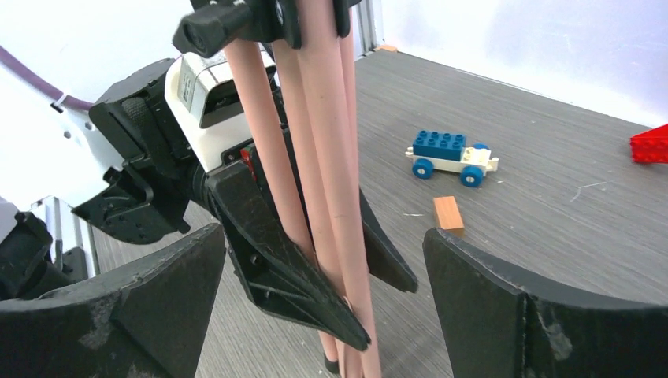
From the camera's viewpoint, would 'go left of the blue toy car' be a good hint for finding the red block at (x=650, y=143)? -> no
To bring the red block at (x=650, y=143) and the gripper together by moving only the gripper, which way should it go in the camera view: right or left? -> right
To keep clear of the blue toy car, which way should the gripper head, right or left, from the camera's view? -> left
